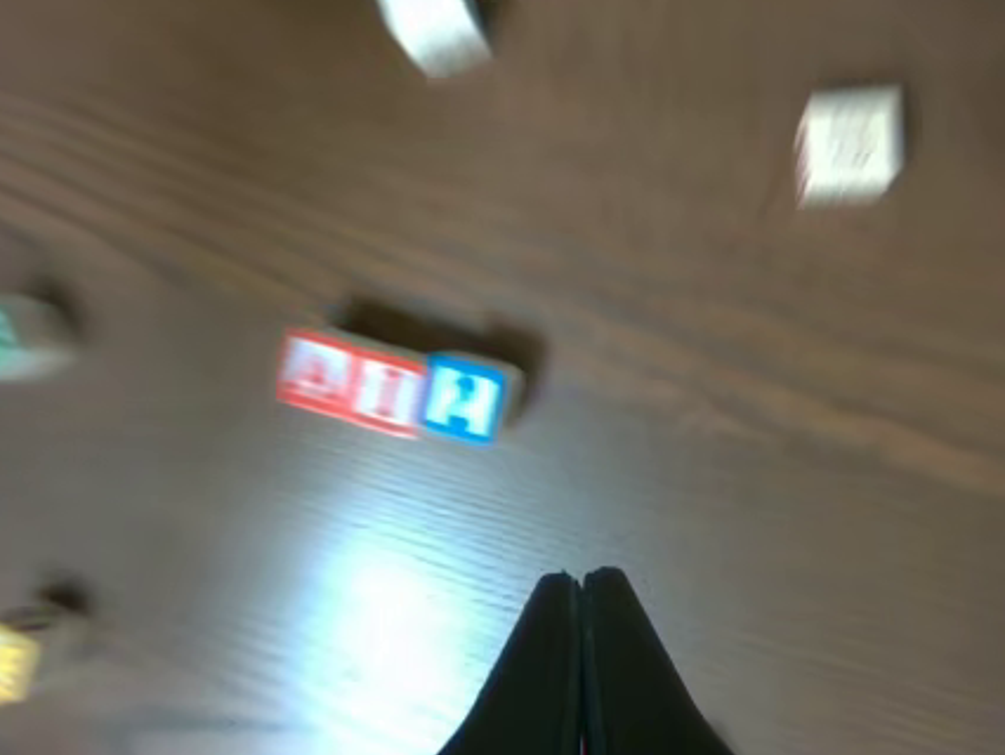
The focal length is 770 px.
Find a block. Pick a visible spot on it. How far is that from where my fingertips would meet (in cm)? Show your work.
Where the fingertips would meet: at (569, 629), depth ≈ 9.5 cm
Block: at (852, 116), depth ≈ 27.5 cm
Ahead = object depth − fingertip depth = 27.5 − 9.5 = 18.0 cm
Right of the fingertips ≈ 10.2 cm
Down from the fingertips ≈ -11.8 cm
Distance = √(ahead² + right² + down²) = √(18.0² + 10.2² + (-11.8)²) = 23.8 cm
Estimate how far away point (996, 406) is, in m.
0.297
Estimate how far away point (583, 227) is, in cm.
32.2
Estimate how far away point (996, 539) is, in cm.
29.8
